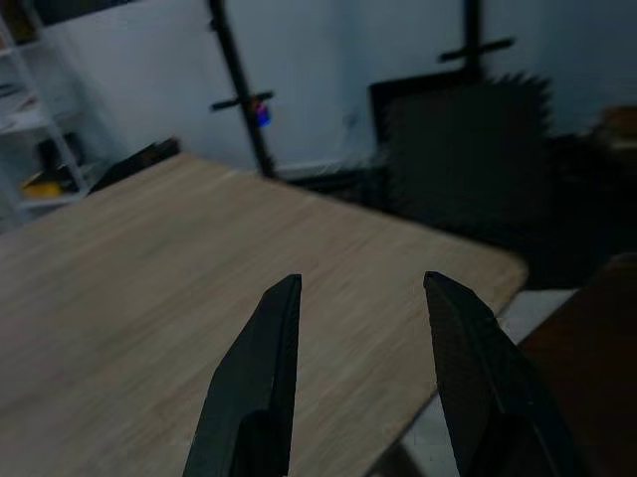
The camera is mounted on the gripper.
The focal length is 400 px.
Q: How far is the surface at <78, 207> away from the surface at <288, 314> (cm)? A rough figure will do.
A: 77 cm
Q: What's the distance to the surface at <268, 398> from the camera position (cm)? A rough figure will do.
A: 7 cm
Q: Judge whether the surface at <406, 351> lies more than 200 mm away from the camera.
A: yes
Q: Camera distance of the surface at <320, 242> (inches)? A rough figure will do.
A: 17 in
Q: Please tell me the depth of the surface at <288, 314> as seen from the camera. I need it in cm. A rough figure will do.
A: 9 cm
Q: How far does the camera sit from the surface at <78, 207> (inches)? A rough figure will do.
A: 28 in
